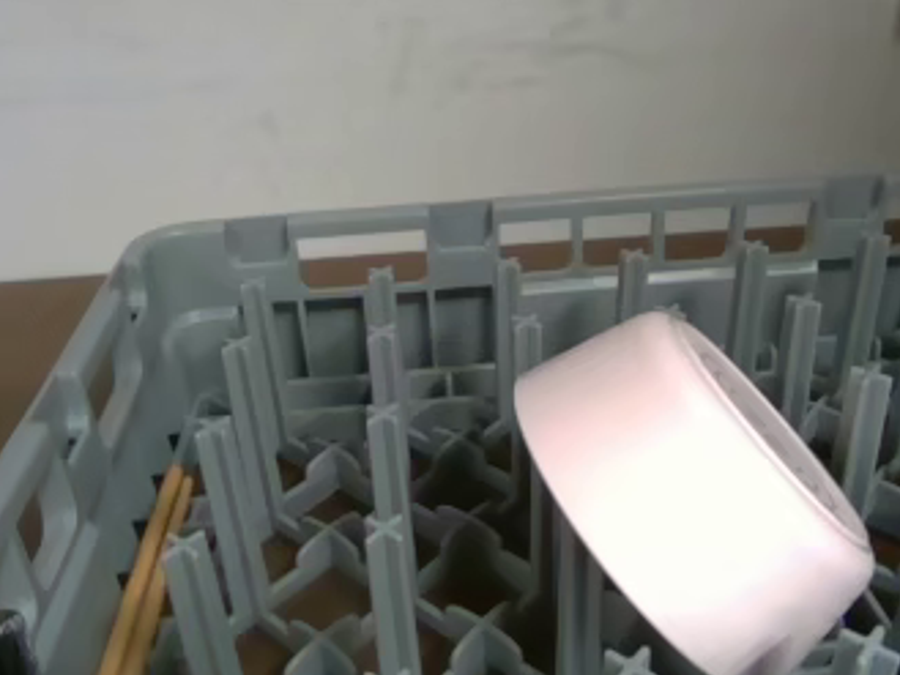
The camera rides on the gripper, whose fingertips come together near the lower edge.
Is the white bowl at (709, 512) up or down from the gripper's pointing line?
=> Down.
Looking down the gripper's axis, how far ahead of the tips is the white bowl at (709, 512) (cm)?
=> 11 cm.
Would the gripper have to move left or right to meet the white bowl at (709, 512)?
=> Right.
